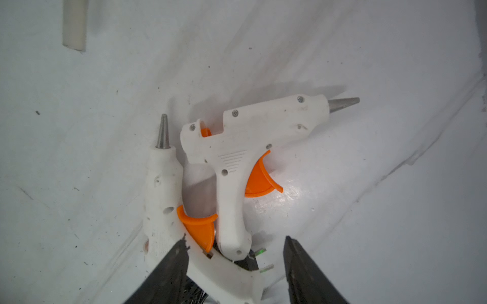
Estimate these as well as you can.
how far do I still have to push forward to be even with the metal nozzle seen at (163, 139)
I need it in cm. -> 5.6 cm
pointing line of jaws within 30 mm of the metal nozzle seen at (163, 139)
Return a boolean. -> False
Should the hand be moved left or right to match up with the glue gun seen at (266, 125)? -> Right
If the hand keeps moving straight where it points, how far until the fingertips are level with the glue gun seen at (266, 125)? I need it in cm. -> 4.8 cm
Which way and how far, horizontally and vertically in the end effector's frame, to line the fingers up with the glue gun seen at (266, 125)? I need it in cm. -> 1.9 cm right, 5.2 cm up
